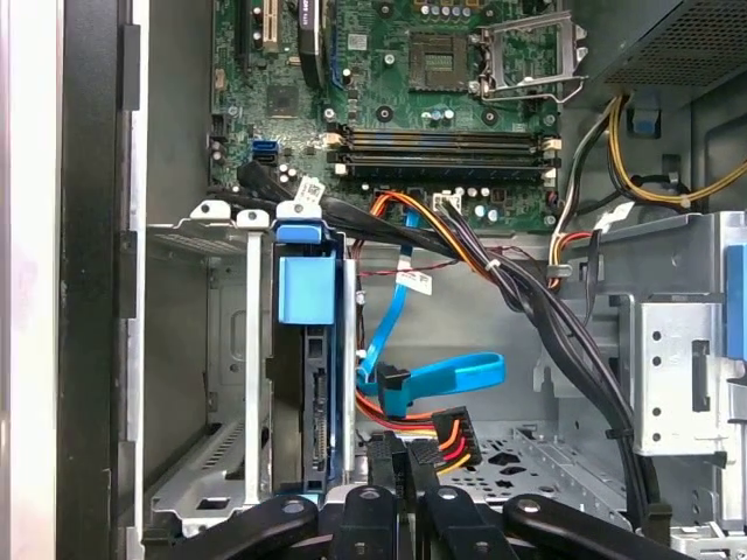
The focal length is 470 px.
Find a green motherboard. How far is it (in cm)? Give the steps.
Position in the image: (400, 57)
Edges: (213, 117), (556, 117)
Size in pixels = 556 − 213 = 343 px
True size ≈ 23.9 cm
Depth = focal length × true size / size in pixels = 470 × 23.9 / 343 = 32.7 cm
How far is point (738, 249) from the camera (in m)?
0.177
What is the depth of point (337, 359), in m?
0.193
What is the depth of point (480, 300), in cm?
34.4
